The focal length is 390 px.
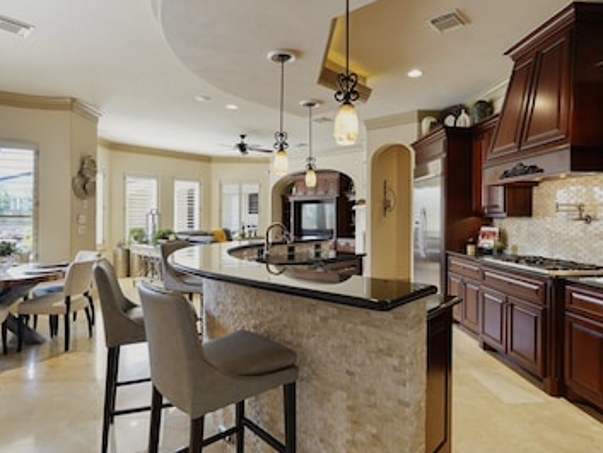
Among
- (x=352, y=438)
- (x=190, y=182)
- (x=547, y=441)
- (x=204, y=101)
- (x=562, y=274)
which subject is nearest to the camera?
(x=352, y=438)

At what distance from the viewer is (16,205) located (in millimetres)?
5295

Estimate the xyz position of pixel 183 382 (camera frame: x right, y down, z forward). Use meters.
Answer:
(-0.43, 0.57, 1.46)

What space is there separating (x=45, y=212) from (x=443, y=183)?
17.3ft

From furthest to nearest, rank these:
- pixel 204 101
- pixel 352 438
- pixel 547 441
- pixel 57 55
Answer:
pixel 204 101 → pixel 57 55 → pixel 547 441 → pixel 352 438

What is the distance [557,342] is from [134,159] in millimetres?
8343

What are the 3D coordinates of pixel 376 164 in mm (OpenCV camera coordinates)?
(1178, -958, 6016)

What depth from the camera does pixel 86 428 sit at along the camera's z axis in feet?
8.17

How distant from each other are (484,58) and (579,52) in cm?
97

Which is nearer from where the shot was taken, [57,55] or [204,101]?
[57,55]

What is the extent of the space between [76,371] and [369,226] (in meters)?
4.04

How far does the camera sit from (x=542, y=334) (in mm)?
2819

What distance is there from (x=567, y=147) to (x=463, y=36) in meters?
1.20

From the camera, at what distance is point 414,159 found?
541cm

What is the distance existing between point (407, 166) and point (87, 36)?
4530mm

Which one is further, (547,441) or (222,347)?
(547,441)

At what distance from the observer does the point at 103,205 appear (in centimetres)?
819

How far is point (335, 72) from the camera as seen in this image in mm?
3634

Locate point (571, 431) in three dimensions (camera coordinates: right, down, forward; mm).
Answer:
(1656, 1251, 2362)

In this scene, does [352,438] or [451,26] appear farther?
[451,26]

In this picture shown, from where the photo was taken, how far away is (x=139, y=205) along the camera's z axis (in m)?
8.81

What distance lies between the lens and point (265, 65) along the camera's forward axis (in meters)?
3.07

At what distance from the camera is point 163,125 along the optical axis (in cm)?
676
